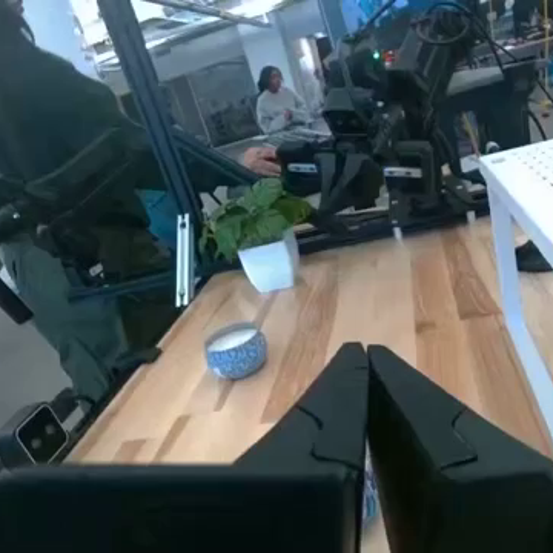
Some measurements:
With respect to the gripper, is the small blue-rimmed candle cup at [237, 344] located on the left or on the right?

left

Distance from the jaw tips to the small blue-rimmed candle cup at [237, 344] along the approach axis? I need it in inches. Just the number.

13.0

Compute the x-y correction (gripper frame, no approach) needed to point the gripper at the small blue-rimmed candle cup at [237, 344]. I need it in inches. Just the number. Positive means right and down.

(-3.5, 6.7)

